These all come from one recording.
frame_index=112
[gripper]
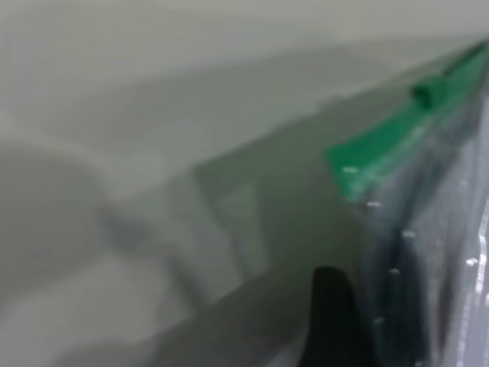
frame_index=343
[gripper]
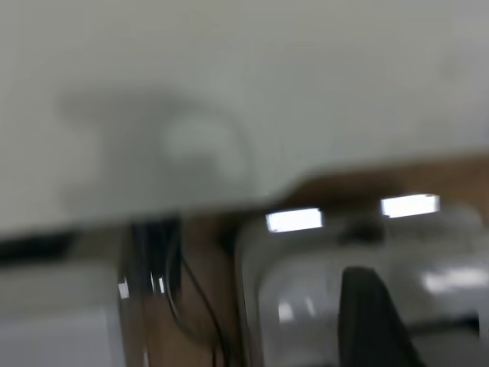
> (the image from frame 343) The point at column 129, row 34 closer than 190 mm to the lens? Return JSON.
{"value": false}
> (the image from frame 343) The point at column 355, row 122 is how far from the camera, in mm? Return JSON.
{"value_mm": 471}
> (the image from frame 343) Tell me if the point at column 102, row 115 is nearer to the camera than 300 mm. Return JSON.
{"value": false}
